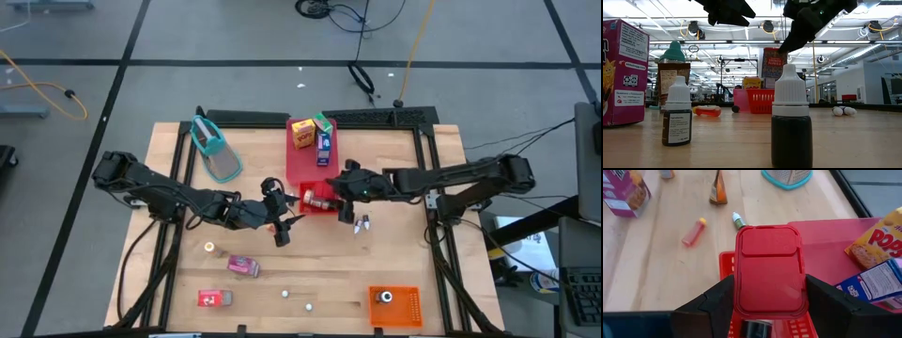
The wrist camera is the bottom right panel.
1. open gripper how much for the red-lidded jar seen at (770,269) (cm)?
Maybe 4.5 centimetres.
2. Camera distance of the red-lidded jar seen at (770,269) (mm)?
Depth: 98 millimetres.
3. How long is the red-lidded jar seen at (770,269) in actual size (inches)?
Estimated 2.5 inches.
